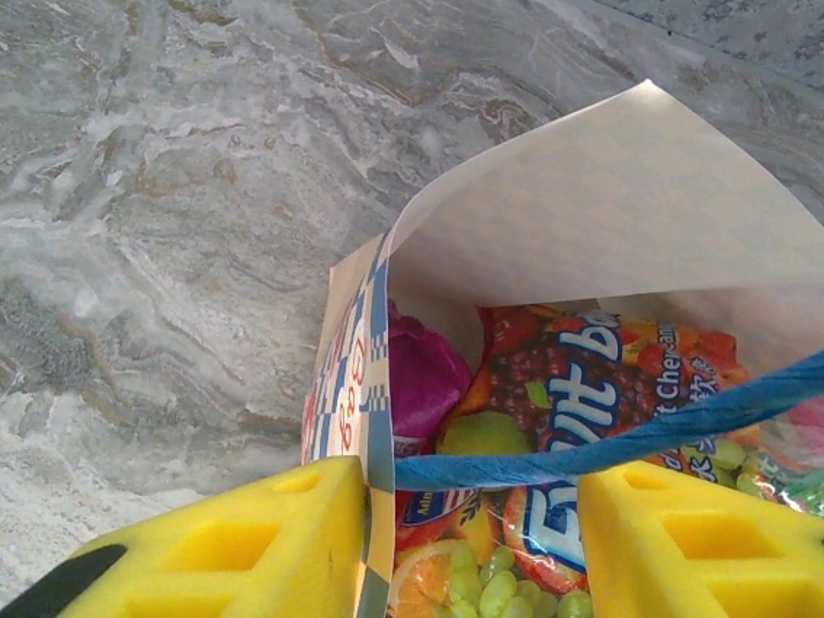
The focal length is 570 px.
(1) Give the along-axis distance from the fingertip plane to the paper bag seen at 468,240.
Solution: 14.1 cm
